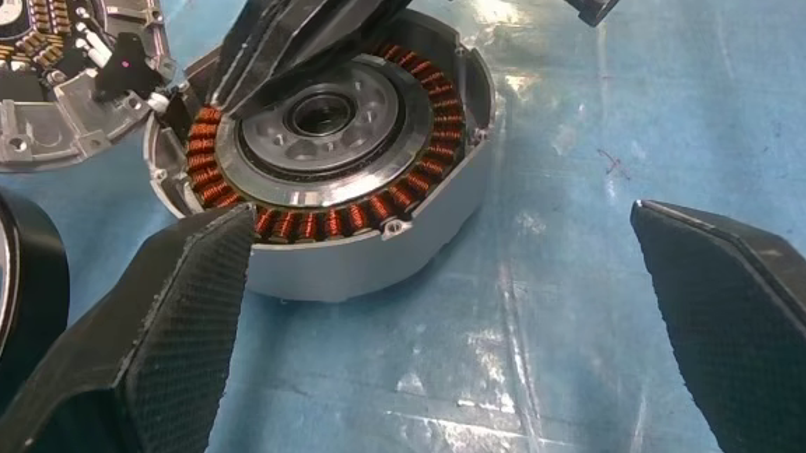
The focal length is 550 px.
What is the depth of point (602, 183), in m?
0.163
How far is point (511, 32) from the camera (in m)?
0.209
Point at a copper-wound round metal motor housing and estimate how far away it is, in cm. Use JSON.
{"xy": [363, 171], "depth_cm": 13.4}
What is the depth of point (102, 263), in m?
0.156
